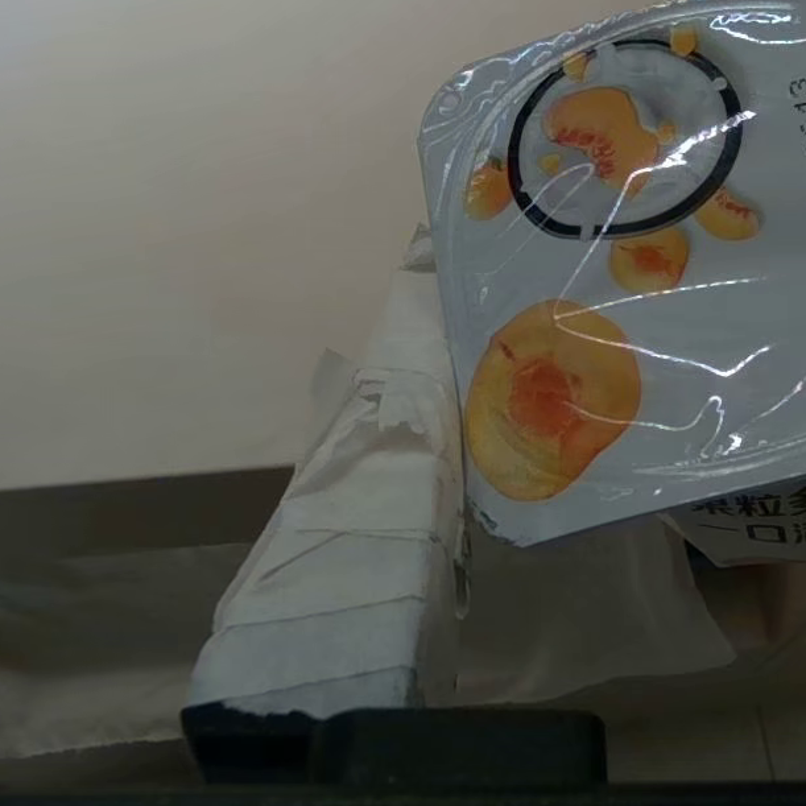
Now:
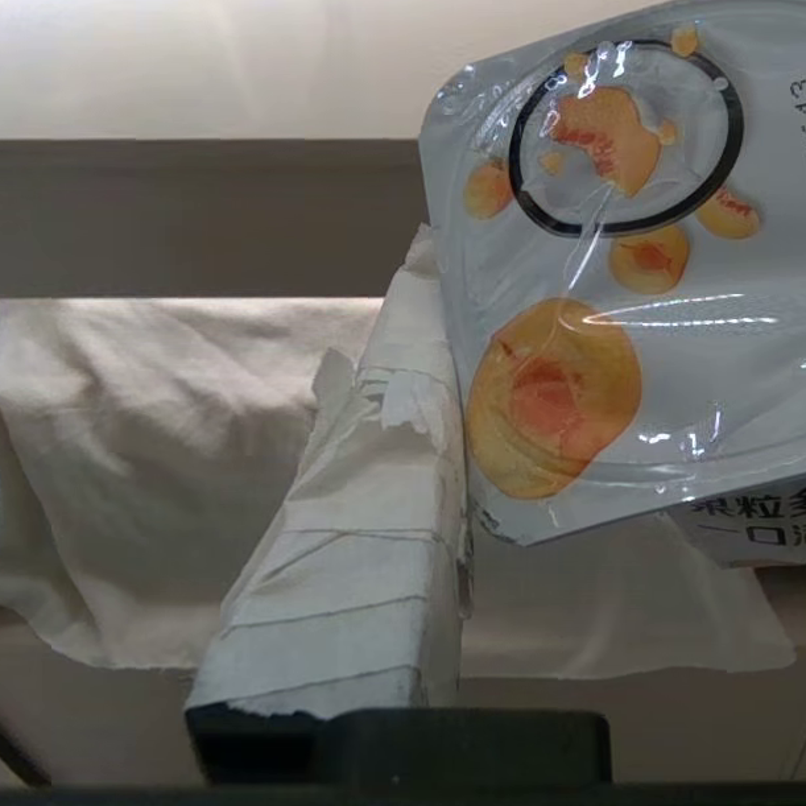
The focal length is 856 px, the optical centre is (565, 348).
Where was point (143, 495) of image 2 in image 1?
[13, 585]
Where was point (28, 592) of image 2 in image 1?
out of view
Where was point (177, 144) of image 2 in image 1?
out of view
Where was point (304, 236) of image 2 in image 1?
[147, 541]
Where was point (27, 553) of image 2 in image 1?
out of view
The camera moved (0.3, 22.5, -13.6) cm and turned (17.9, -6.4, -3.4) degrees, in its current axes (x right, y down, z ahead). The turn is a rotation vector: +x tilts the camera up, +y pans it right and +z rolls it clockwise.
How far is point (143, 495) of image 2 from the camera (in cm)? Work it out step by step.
Match in image 1: (13, 585)
Lens distortion: small
Corrected for the turn = (13, 585) rotated by (-17.9, 6.4, 3.4) degrees = (54, 847)
Shift in y = 847 − 495 = 352 px
Pixels from centre = 847 − 348 = 499 px
Depth = (focal length × move down − pixels from centre × move ahead) ÷ shift = (856 × 22.5 − 499 × (-13.6)) ÷ 352 = (19260 − (-6786.4)) ÷ 352 = 26046.4 ÷ 352 = 74.0 cm
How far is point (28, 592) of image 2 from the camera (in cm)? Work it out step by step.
Match in image 1: out of view, so can't triangulate
Depth ≈ 74.5 cm
